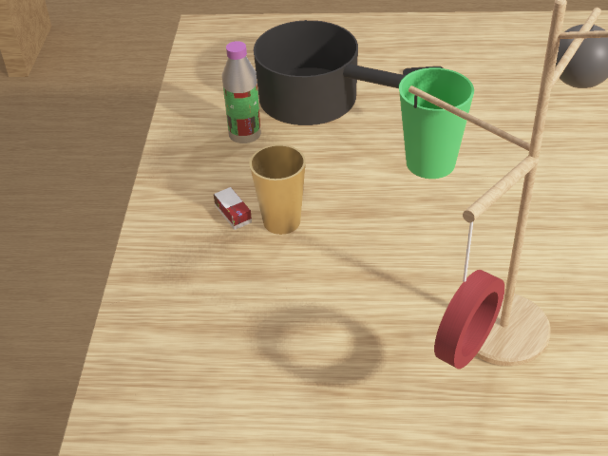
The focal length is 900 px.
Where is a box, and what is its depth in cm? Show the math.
Pixel: (233, 208)
Edges: (223, 215), (242, 200)
Span in pixels = √((242 - 223)² + (215 - 200)²) = 24 px
Real span ≈ 3.4 cm
Distance from the camera = focal length · real span / span in pixels = 900 · 3.4 / 24 = 127.5 cm
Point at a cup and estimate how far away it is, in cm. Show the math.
Pixel: (279, 192)
Edges: (277, 144), (277, 234)
Span in pixels = 234 - 144 = 90 px
Real span ≈ 12.6 cm
Distance from the camera = focal length · real span / span in pixels = 900 · 12.6 / 90 = 126.0 cm
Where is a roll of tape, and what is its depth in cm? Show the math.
Pixel: (463, 316)
Edges: (447, 362), (491, 275)
Span in pixels = √((491 - 447)² + (362 - 275)²) = 97 px
Real span ≈ 10.1 cm
Distance from the camera = focal length · real span / span in pixels = 900 · 10.1 / 97 = 93.7 cm
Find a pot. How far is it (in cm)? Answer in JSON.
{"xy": [311, 58], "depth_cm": 156.8}
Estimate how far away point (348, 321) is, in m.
1.161
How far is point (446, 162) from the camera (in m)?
1.072
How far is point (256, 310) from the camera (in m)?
1.181
